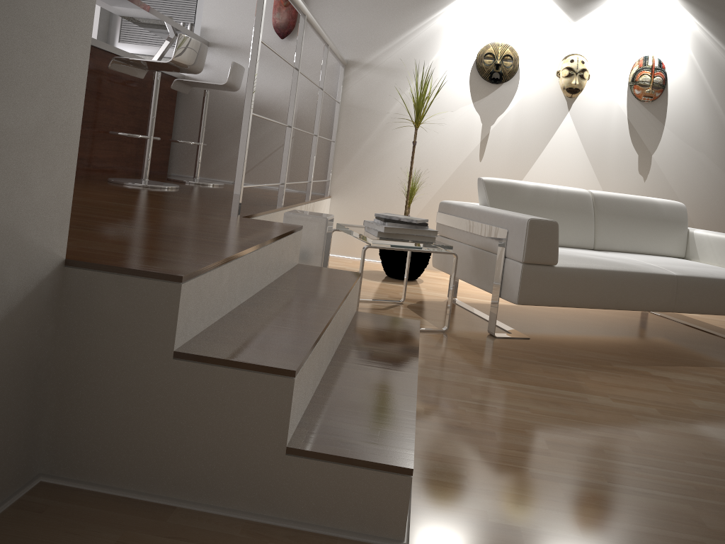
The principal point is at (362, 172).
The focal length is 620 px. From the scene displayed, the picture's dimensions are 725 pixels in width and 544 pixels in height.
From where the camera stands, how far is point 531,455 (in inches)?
65.6

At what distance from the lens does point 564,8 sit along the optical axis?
4.56 m

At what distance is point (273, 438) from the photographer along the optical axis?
1217mm

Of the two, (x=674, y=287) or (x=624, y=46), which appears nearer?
(x=674, y=287)

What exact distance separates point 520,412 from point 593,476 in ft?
1.28

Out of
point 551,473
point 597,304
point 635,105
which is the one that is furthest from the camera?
point 635,105

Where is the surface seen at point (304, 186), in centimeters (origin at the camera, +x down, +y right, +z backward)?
(11, -45, -476)

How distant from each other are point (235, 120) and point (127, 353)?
3.69 metres

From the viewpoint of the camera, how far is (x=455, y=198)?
4643 mm

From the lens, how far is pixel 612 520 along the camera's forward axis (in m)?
1.38

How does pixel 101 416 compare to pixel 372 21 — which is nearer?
pixel 101 416

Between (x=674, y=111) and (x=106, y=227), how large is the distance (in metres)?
4.08

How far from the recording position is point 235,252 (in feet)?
5.25

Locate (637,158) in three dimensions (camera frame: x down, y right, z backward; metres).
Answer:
(-0.11, 2.00, -4.51)

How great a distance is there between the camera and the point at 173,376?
1238 mm

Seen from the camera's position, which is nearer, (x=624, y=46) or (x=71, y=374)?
(x=71, y=374)

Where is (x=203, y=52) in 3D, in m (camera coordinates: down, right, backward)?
(-0.70, -0.92, -3.59)

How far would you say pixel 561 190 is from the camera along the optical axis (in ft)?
11.8

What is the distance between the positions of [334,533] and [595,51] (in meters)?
4.10

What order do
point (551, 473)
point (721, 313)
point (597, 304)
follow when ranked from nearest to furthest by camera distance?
point (551, 473)
point (597, 304)
point (721, 313)

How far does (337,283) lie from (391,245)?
651 mm

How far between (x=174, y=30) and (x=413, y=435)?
11.9 ft

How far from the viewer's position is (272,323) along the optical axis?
1531 mm
